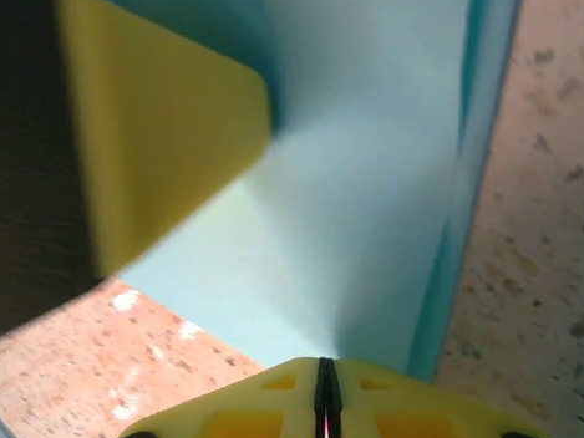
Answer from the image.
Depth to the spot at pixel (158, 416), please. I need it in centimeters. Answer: It's 6.9 cm away.
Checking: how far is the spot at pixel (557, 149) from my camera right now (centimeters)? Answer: 6.4 cm, roughly.
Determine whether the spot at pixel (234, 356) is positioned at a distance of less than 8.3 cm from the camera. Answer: no
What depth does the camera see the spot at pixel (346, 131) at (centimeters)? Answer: I'd say 8.4 cm.
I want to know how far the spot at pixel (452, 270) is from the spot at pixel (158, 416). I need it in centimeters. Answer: It's about 5.0 cm.
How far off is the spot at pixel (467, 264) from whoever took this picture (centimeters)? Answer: 7.8 cm or so.
